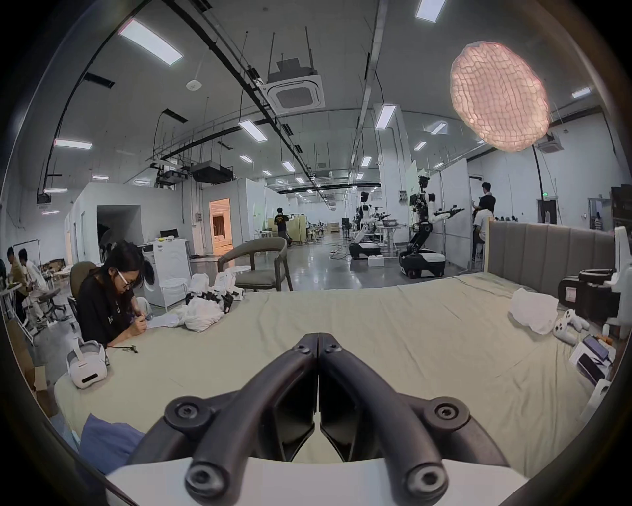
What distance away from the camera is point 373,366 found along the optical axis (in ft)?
1.36

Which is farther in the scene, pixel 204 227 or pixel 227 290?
pixel 204 227

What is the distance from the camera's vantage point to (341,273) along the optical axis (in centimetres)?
327.4

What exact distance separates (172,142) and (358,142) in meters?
7.10

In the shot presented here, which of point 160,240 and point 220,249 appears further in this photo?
point 220,249

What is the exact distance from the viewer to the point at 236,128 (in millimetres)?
3842

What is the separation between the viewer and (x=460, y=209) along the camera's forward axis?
83.54 inches

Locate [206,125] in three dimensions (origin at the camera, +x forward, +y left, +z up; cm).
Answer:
(439.6, 353.3, 412.1)

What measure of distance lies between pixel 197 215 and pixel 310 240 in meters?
4.86

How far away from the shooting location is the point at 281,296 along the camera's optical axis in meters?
1.01

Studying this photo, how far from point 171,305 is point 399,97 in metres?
7.54

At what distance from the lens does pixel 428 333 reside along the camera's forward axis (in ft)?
1.68

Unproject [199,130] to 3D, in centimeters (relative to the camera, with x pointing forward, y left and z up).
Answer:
(458.2, 393.9, 412.1)

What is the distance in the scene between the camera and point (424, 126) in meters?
5.11

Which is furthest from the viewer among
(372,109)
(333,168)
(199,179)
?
(333,168)

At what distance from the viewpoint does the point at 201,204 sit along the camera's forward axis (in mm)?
6697

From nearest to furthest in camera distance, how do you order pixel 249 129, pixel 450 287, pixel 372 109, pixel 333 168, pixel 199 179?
pixel 450 287 < pixel 249 129 < pixel 372 109 < pixel 199 179 < pixel 333 168

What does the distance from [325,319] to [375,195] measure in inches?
301.36

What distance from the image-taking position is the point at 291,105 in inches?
111.48

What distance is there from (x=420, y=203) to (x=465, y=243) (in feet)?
3.23

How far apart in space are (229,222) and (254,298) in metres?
6.90

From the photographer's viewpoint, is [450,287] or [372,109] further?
[372,109]

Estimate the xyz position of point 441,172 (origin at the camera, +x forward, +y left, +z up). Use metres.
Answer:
(2.785, -2.364, 1.522)
